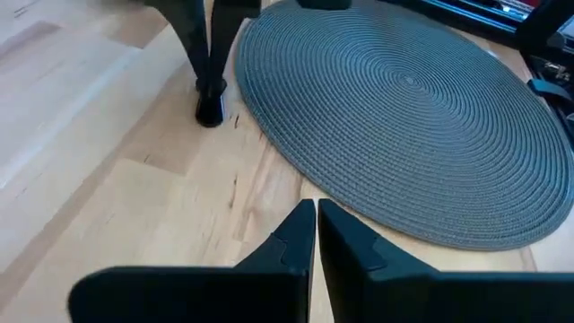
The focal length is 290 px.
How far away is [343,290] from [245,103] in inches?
7.76

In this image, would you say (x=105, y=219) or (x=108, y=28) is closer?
(x=105, y=219)

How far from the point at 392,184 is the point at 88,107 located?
0.768 feet

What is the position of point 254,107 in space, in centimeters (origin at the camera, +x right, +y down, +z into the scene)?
(-3.0, -4.8, 24.3)

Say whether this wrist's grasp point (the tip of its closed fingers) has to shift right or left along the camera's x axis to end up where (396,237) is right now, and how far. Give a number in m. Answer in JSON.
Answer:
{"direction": "right", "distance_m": 0.065}

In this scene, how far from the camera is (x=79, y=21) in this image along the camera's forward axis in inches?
10.15

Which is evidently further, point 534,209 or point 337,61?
point 337,61

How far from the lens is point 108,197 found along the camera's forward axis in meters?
0.17

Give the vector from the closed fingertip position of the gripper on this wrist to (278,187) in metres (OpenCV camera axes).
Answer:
(-0.018, -0.003, 0.095)

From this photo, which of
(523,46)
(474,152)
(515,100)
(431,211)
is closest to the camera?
(431,211)

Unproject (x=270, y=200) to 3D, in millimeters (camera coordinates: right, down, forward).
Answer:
(-13, 24, 197)

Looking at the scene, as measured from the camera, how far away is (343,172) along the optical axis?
0.22m

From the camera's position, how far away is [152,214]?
17.5 centimetres

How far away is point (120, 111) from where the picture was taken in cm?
21.3

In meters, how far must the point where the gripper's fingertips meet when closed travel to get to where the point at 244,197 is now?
0.09

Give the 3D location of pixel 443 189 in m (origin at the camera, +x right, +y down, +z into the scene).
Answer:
(0.126, 0.021, 0.236)

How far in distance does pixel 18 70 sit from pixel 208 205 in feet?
0.59

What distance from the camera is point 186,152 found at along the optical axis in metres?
0.20

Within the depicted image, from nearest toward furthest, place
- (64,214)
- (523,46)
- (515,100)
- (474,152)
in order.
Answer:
(64,214) < (474,152) < (515,100) < (523,46)

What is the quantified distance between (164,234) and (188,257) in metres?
0.02

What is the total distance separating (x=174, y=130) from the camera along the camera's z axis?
0.700 ft

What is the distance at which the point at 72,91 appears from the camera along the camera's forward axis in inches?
8.40

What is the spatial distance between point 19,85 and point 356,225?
258mm

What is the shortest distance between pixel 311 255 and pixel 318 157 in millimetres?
163

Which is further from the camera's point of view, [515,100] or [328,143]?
[515,100]

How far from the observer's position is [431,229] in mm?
211

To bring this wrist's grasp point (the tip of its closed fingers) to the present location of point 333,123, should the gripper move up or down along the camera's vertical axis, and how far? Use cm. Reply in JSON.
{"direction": "up", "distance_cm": 5.5}
